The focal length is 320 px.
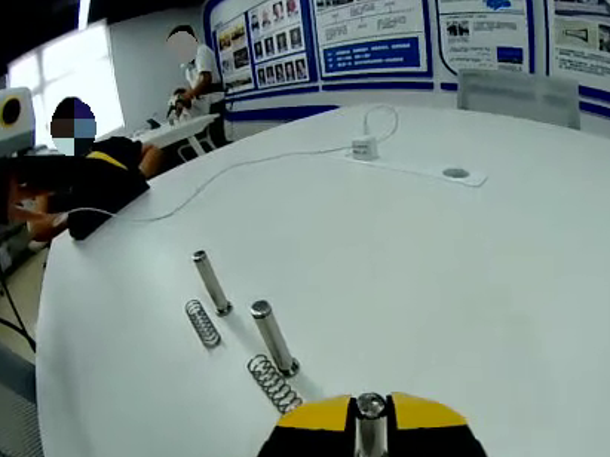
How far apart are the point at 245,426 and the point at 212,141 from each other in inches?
100.64

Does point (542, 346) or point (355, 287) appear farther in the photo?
point (355, 287)

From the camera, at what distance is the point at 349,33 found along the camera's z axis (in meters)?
2.32

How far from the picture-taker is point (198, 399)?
182 mm

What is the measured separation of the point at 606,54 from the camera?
933 mm

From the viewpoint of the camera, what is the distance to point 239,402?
0.574ft

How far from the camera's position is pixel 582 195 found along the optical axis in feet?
0.98

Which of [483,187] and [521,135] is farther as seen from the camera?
[521,135]

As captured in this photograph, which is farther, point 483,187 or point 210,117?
point 210,117

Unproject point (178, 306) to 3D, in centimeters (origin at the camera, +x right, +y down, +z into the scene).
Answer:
(-12.4, 7.1, 27.7)

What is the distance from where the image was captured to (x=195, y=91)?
7.472 feet

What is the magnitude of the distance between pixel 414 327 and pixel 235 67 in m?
4.41

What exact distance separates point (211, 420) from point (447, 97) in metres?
2.35

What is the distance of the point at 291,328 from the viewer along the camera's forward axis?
8.84 inches

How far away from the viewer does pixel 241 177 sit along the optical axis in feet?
1.90

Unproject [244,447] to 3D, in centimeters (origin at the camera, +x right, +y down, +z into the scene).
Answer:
(-4.2, 12.3, 14.7)

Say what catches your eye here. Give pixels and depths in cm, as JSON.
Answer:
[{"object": "pin", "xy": [368, 429], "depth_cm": 10.2}]

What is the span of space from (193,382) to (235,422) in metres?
0.05
